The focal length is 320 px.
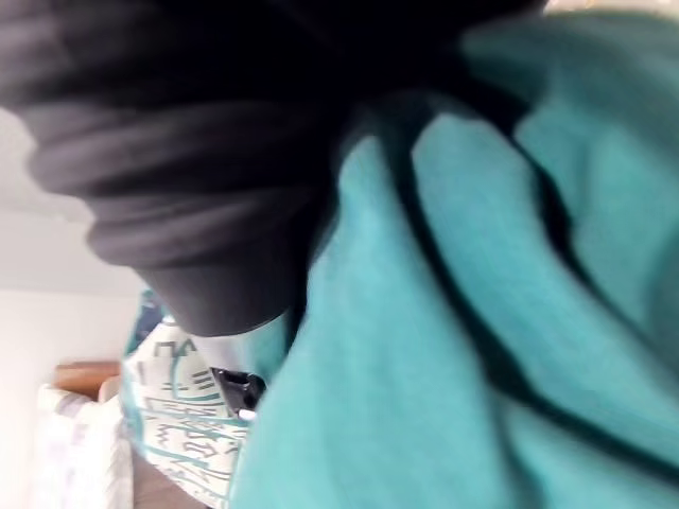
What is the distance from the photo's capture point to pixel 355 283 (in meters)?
0.06

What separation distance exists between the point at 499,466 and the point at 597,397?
0.02 m

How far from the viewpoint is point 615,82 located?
2.06 inches

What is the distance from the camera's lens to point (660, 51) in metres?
0.05

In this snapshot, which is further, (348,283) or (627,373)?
(348,283)

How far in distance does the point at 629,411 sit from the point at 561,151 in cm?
4.6

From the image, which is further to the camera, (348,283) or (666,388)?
(348,283)

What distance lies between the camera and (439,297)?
0.06m

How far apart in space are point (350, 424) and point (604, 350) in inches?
1.52

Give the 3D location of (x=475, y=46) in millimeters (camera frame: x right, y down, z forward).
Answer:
(30, -46, 67)

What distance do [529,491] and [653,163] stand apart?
2.00 inches

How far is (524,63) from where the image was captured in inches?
2.47

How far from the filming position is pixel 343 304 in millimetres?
61

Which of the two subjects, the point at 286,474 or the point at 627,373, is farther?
the point at 286,474

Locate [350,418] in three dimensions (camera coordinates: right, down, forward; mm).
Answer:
(3, 26, 55)

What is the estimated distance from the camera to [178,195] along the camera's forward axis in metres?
0.07

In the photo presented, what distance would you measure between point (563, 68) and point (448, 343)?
55 millimetres

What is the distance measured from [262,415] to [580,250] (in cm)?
6.9

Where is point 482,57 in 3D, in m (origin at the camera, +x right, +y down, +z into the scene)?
(0.032, -0.044, 0.067)

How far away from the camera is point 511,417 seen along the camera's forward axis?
0.153 ft

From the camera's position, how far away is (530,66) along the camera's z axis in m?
0.06
